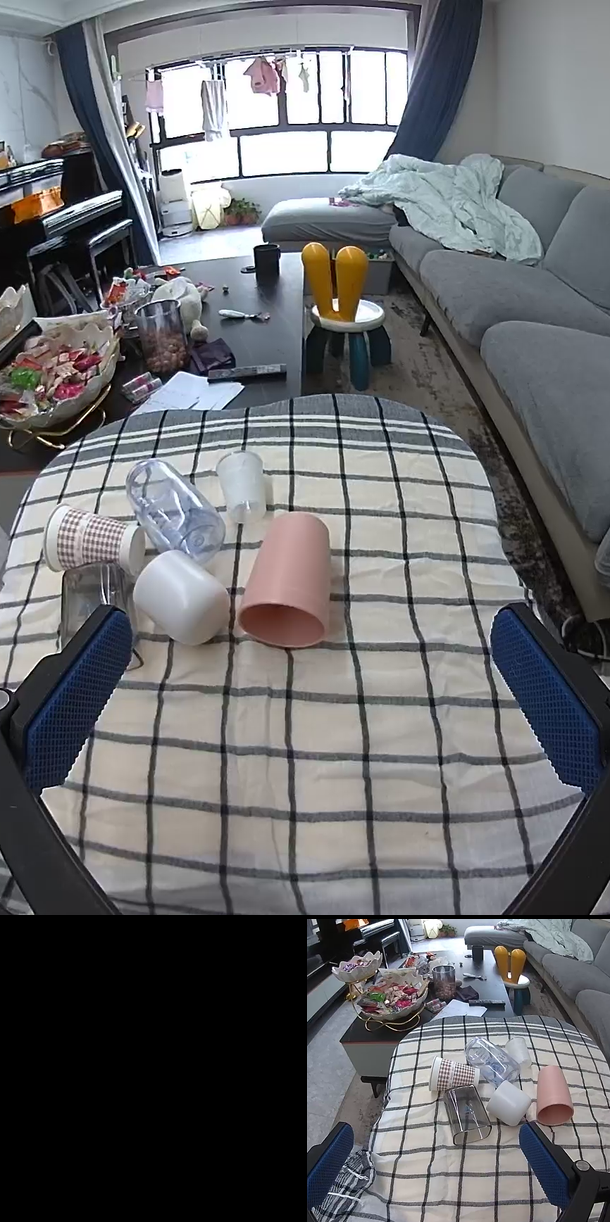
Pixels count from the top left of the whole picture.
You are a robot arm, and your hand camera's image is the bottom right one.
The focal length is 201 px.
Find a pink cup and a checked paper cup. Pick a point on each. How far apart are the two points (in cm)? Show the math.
Pink cup: at (554, 1095), depth ≈ 30.3 cm
Checked paper cup: at (453, 1073), depth ≈ 37.5 cm
Gap in the image plane ≈ 17.6 cm
Depth gap = 37.5 - 30.3 = 7.2 cm
Distance = √(gap in the image plane² + depth gap²) = √(17.6² + 7.2²) = 19.0 cm
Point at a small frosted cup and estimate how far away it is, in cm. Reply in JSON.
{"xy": [518, 1049], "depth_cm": 42.3}
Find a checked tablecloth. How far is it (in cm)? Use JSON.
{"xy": [471, 1188], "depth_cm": 27.8}
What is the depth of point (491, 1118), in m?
0.365
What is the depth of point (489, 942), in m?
2.018
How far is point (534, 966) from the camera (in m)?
1.759
